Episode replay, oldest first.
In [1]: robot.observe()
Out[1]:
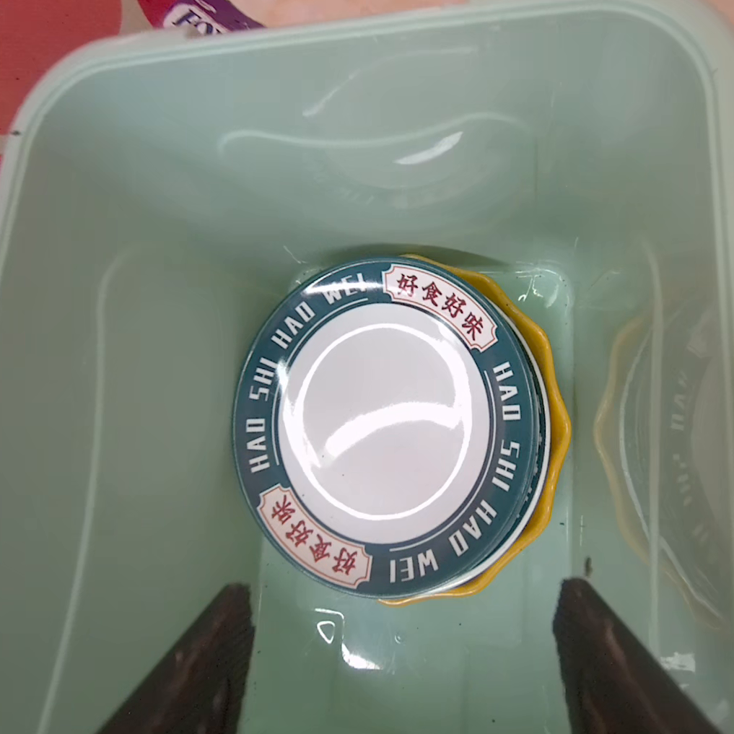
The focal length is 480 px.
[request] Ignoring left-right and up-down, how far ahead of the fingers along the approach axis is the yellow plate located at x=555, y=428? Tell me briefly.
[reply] Roughly 16.1 cm ahead of the tips.
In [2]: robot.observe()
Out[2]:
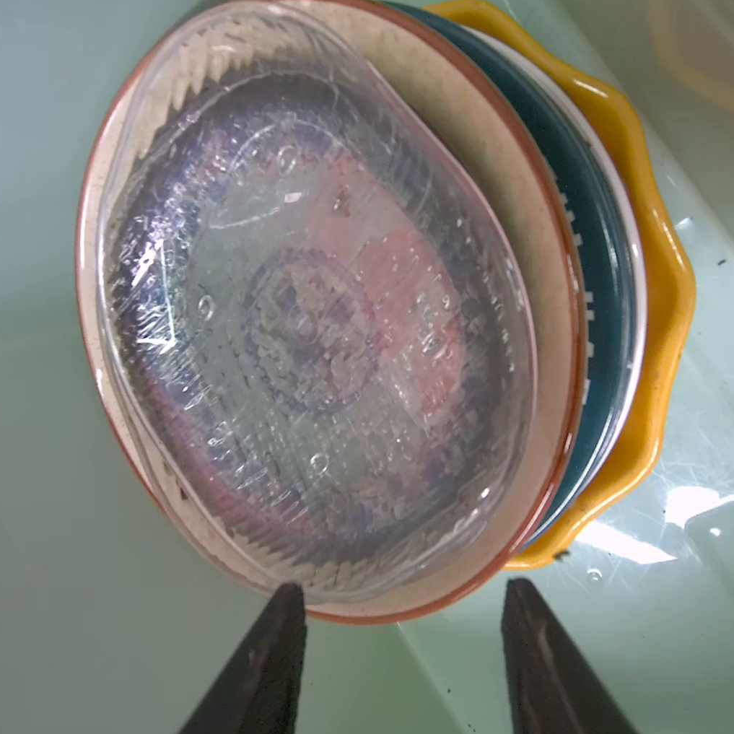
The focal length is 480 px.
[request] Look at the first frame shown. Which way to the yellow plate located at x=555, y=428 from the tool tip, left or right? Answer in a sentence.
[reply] I'd say right.
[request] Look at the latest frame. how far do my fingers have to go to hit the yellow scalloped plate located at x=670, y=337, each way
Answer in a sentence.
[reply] It needs 8.0 cm right, 2.3 cm up and 6.2 cm forward.
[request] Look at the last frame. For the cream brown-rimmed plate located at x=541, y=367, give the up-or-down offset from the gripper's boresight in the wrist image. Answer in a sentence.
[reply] Offset is 2.3 cm up.
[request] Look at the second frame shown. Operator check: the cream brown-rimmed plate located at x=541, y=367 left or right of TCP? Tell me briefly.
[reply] Right, I think.
